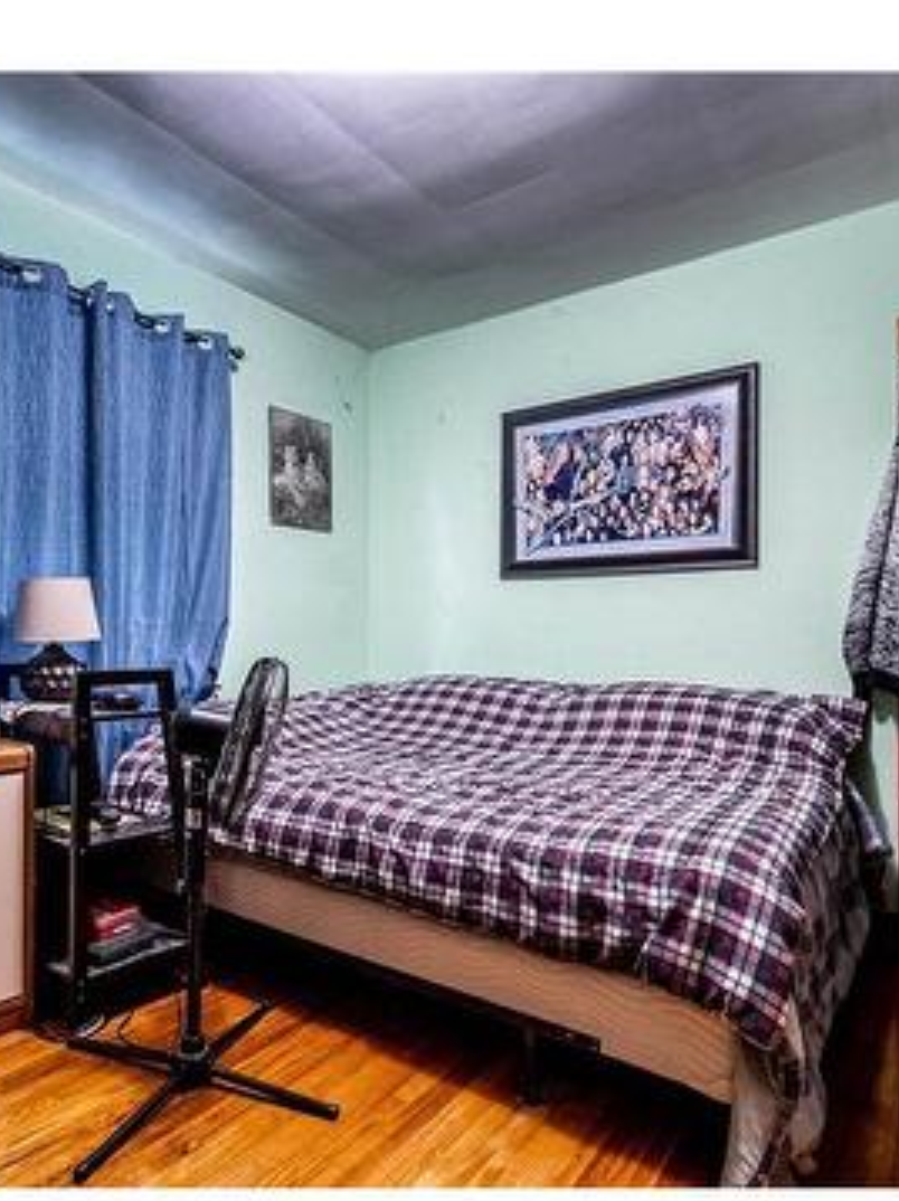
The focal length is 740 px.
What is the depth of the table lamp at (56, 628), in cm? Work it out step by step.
Opposite edges: (58, 576), (58, 702)
True size ≈ 36.6 cm
Size in the image = 702 - 576 = 126 px
Distance = focal length × true size / size in the image = 740 × 36.6 / 126 = 215.0 cm
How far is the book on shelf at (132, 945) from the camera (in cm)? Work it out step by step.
Opposite edges: (88, 962), (173, 929)
True size ≈ 24.7 cm
Size in the image = √((173 - 88)² + (962 - 929)²) = 91 px
Distance = focal length × true size / size in the image = 740 × 24.7 / 91 = 200.9 cm
